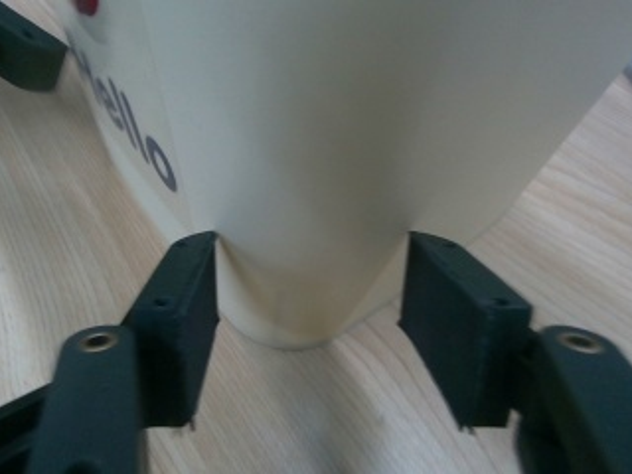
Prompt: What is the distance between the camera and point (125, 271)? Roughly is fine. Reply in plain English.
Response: Maybe 6 in.

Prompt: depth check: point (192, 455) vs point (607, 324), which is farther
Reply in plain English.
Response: I'd go with point (607, 324).

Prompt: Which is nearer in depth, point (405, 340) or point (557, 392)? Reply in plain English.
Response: Point (557, 392) is in front.

